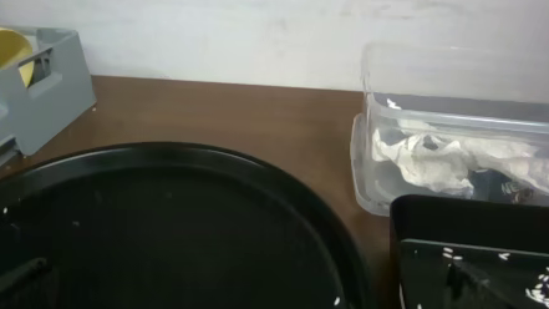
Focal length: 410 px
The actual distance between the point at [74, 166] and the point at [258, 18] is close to 32.2cm.
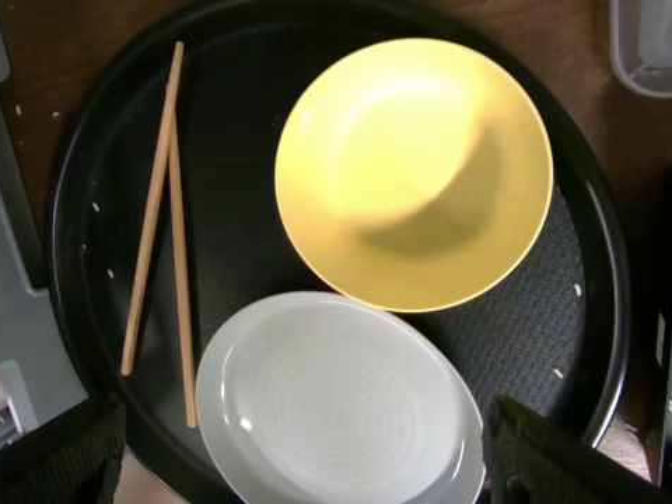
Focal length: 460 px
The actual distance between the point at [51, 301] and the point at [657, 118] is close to 38.3cm.
